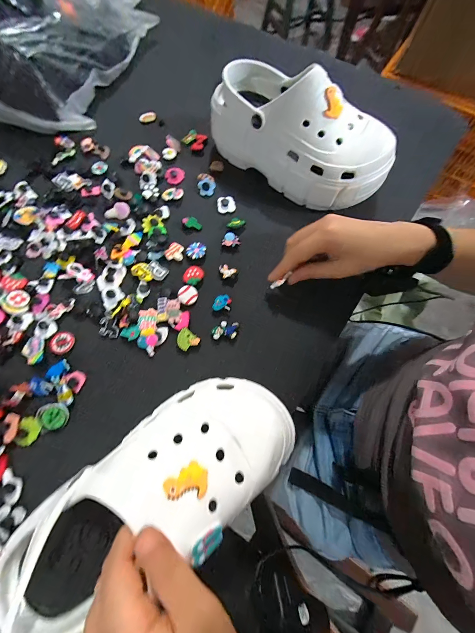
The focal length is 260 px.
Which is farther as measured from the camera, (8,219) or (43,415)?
(8,219)

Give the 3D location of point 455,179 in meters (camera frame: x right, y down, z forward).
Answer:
(0.965, -0.605, 1.171)

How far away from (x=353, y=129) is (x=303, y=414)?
0.41 metres

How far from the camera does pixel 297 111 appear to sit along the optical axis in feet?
0.99

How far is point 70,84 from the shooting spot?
1.311 ft

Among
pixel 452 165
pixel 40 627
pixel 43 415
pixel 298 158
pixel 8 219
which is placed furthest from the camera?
pixel 452 165

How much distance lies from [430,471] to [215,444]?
0.20 m

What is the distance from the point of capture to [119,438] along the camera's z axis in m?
0.27

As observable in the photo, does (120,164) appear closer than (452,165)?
Yes

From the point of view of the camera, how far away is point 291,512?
0.41 meters

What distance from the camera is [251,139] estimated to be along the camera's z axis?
0.35 meters

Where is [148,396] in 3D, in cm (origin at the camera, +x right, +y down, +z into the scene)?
(-9.9, 8.9, 29.4)

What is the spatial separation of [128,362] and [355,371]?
352 mm

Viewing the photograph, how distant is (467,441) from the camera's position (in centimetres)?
21.9

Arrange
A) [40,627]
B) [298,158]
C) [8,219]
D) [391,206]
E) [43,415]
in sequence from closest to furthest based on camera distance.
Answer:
[40,627], [43,415], [298,158], [8,219], [391,206]

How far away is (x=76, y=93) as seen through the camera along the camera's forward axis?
40.9 cm

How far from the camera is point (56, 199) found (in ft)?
1.26

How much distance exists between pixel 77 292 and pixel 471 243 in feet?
1.56

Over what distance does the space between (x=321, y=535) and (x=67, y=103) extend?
2.437ft

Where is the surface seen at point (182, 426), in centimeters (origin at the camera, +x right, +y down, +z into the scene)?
(-4.6, 9.2, 22.0)

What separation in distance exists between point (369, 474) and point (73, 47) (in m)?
0.73

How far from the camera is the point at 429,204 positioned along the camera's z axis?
1.25 m

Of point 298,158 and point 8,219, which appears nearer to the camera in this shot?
point 298,158
